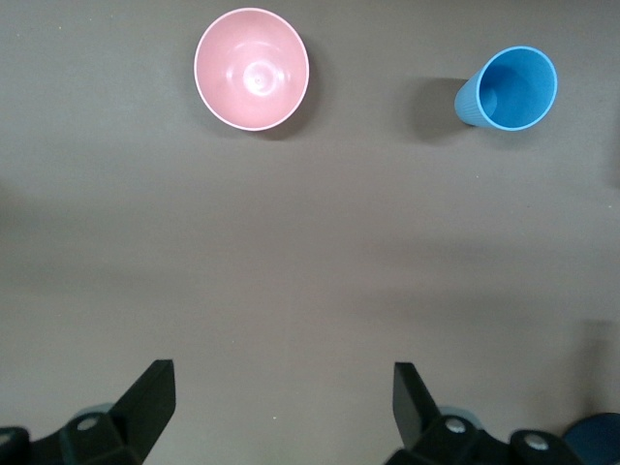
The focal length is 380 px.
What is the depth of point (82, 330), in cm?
56.9
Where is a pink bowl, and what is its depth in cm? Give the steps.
Location: (250, 62)
Endpoints: (209, 26), (293, 111)
Apparent span = sqrt((293 - 209)**2 + (111 - 26)**2) = 120 px
True span ~ 13.5 cm
Distance = focal length * true span / apparent span = 380 * 13.5 / 120 = 42.8 cm
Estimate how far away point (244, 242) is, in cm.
53.4
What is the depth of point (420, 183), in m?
0.511
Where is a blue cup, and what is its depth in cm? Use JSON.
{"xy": [509, 96], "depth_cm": 45.4}
